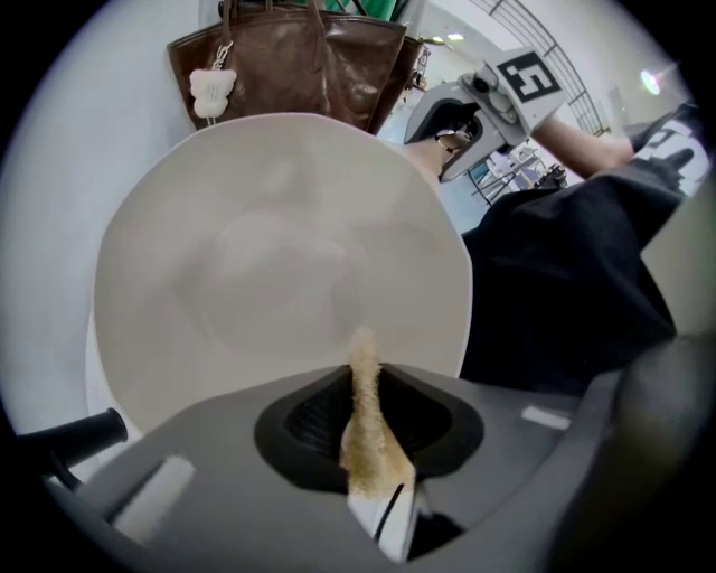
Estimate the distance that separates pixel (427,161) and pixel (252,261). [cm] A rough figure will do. Looks like 23 cm.
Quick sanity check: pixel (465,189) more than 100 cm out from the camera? yes
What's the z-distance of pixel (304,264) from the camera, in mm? Looks like 183 mm.
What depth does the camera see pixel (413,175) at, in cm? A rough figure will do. That's 16 cm.
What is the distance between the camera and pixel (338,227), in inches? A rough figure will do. It's 8 in away.
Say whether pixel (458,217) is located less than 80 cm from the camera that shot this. no
